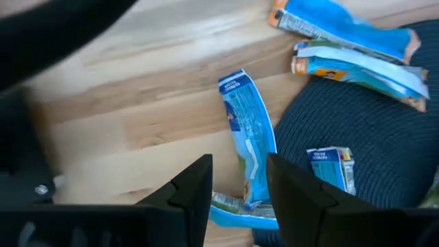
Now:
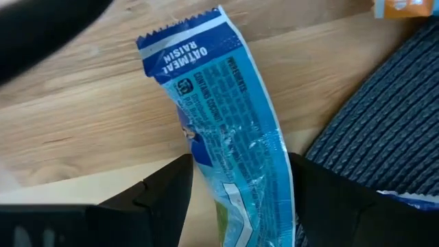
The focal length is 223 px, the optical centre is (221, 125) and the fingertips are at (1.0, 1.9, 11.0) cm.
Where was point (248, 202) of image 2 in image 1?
[256, 149]
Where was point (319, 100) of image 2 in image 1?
[278, 105]
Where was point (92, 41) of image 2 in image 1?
[183, 78]
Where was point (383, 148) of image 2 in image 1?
[309, 128]
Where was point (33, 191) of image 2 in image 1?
[135, 152]
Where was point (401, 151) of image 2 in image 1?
[317, 129]
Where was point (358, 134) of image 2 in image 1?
[296, 121]
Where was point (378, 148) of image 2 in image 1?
[306, 128]
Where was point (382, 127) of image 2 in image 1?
[306, 117]
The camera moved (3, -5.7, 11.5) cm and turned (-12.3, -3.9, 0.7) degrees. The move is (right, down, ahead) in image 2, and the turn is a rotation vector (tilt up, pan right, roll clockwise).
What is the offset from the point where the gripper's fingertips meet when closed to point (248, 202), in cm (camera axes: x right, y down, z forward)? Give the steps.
In image 1: (256, 149)
Lens distortion: small
Without the rotation = (256, 149) rotated by (12.3, 3.9, -0.7) degrees = (272, 100)
Parallax in y = 100 - 202 = -102 px
Pixels from centre = 100 - 125 = -25 px
Depth = (focal length · move down - pixels from centre · move ahead) / parallax = (223 · (-5.7) - (-25) · 11.5) / (-102) = (-1271.1 - (-287.5)) / (-102) = -983.6 / (-102) = 9.6 cm
Right of the camera = (x - centre x) · depth / focal length = (248 - 221) · 9.6 / 223 = 1.2 cm
Down from the camera = (y - centre y) · depth / focal length = (202 - 125) · 9.6 / 223 = 3.3 cm
From the fingertips = (right, down, depth) - fingertips = (1.2, 3.3, 9.6) - (1.0, 1.9, 11.0) = (0.2, 1.4, -1.4) cm
Between the fingers? yes
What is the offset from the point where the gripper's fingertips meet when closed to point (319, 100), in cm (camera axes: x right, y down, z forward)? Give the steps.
In image 1: (278, 105)
Lens distortion: small
Without the rotation = (278, 105) rotated by (12.3, 3.9, -0.7) degrees = (297, 53)
Parallax in y = 53 - 100 = -47 px
Pixels from centre = 53 - 125 = -72 px
Depth = (focal length · move down - pixels from centre · move ahead) / parallax = (223 · (-5.7) - (-72) · 11.5) / (-47) = (-1271.1 - (-828)) / (-47) = -443.1 / (-47) = 9.4 cm
Right of the camera = (x - centre x) · depth / focal length = (319 - 221) · 9.4 / 223 = 4.1 cm
Down from the camera = (y - centre y) · depth / focal length = (100 - 125) · 9.4 / 223 = -1.1 cm
From the fingertips = (right, down, depth) - fingertips = (4.1, -1.1, 9.4) - (1.0, 1.9, 11.0) = (3.1, -3.0, -1.6) cm
Between the fingers? no
